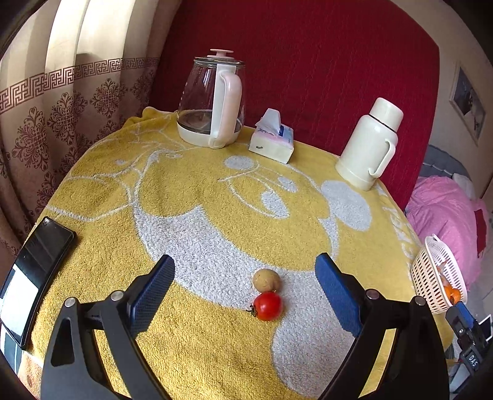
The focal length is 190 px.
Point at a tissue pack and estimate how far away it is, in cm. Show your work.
Location: (272, 142)
Endpoints: (255, 127), (293, 142)
Size in the image = sqrt((293 - 255)^2 + (142 - 127)^2) = 41 px
Real size: about 8.6 cm
Distance = focal length * real size / size in the image = 190 * 8.6 / 41 = 39.9 cm
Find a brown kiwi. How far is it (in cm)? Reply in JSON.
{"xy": [266, 279], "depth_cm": 17.2}
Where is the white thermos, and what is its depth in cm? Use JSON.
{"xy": [369, 144], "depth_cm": 36.9}
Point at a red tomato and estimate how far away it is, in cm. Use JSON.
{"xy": [267, 306], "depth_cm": 15.1}
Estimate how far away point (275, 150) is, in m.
0.391
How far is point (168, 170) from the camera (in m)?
0.283
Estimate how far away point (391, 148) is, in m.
0.321
